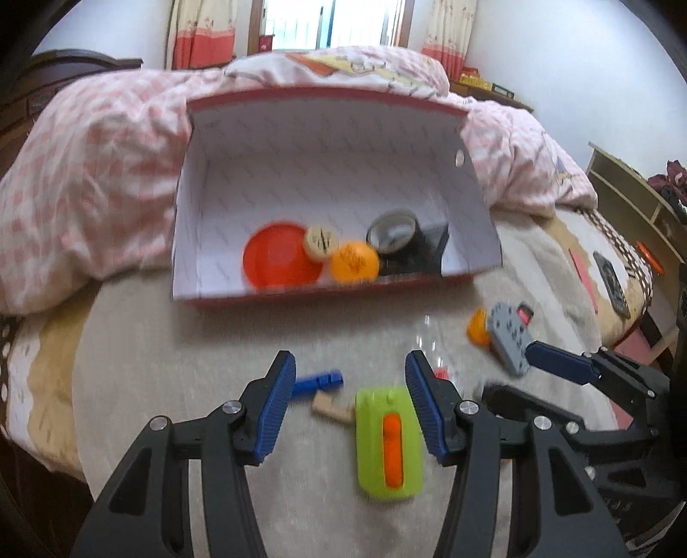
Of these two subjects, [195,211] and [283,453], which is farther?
[195,211]

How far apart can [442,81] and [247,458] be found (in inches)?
35.63

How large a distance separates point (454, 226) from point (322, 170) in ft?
0.52

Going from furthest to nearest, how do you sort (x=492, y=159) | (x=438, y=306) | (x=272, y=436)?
(x=492, y=159) > (x=438, y=306) > (x=272, y=436)

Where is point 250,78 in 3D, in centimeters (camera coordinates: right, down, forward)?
(-11.2, -23.7, 21.3)

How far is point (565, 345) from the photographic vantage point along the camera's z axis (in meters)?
0.21

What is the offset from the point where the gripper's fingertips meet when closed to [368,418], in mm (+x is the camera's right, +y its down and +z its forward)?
(11, 39, 5)

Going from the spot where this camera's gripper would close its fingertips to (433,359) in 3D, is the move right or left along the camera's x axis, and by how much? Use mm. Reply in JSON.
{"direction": "right", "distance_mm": 67}

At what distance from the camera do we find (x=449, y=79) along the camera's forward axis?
189.7 centimetres

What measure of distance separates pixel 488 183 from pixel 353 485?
1.191 ft

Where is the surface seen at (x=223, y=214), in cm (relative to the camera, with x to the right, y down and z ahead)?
(-12.1, -7.0, 22.5)

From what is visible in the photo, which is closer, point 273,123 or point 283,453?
point 283,453

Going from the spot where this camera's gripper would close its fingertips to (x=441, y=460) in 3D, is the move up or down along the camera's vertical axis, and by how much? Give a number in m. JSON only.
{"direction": "down", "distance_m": 0.017}

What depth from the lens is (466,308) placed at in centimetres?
23.6

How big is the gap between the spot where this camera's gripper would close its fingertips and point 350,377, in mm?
58

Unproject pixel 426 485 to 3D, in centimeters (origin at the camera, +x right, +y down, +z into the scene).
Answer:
(5.0, 12.8, 13.0)

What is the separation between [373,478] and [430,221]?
24.5 centimetres

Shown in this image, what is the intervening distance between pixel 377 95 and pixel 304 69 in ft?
0.40

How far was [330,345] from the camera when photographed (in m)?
0.20

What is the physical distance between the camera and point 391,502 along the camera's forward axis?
121 millimetres

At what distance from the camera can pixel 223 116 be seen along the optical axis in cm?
18.2

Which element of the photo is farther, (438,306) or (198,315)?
(438,306)

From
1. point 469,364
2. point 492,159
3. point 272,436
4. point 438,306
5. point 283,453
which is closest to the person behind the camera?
point 272,436

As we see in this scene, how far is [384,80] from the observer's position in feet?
0.85

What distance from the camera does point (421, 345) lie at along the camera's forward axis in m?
0.20

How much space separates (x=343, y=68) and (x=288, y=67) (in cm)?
7.2

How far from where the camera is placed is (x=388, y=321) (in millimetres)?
216
